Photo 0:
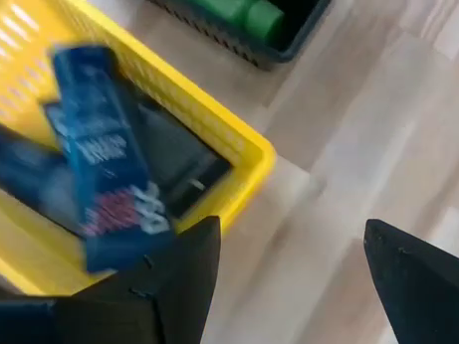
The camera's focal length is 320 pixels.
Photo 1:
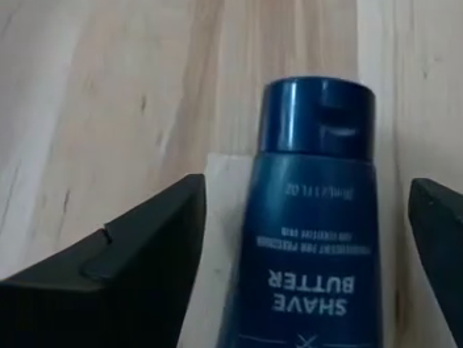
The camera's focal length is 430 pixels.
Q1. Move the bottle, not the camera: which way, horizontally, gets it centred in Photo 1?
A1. Left.

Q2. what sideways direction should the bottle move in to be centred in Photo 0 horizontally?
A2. Right.

